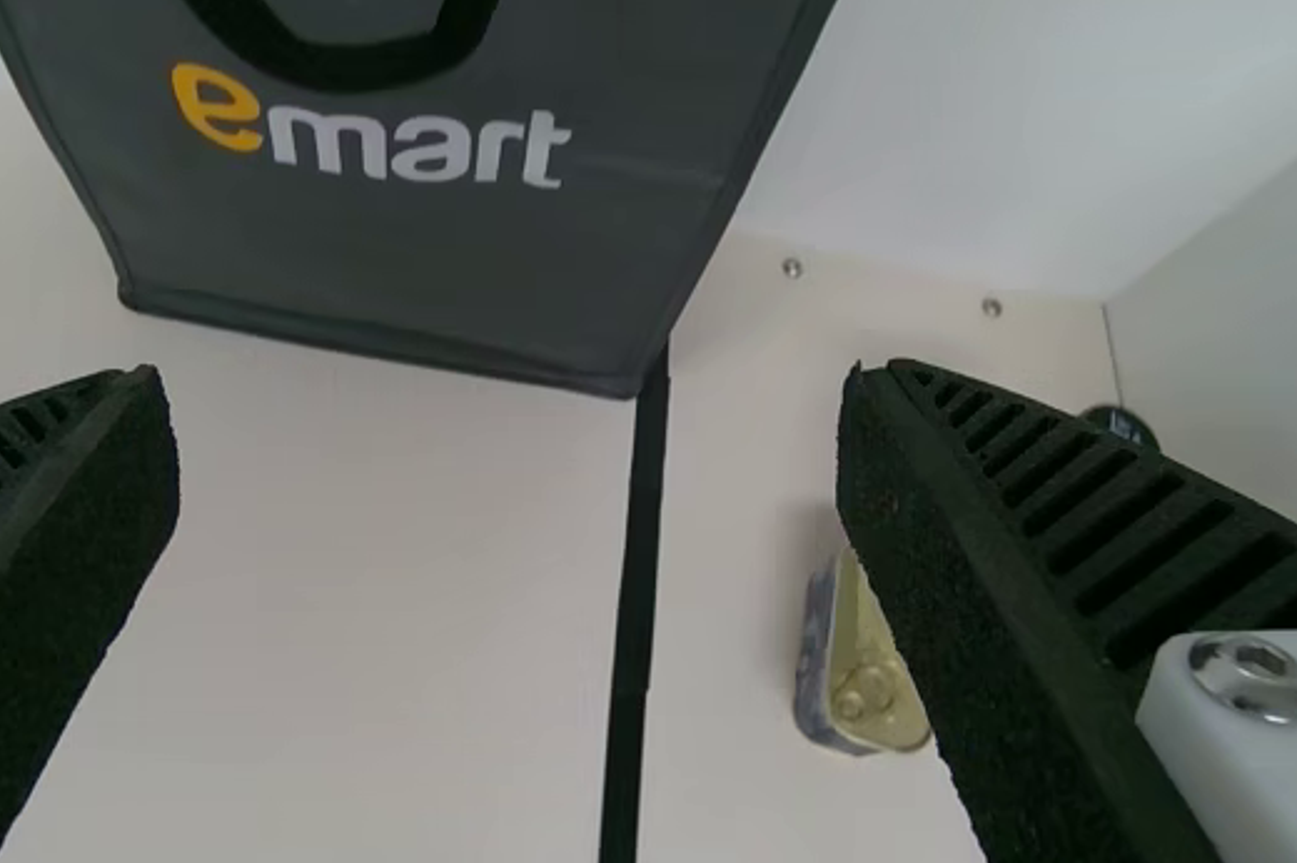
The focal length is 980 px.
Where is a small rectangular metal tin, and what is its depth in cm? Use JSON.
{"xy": [876, 692], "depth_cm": 46.7}
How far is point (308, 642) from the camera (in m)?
0.47
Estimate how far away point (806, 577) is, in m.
0.54
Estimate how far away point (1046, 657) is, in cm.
7.0
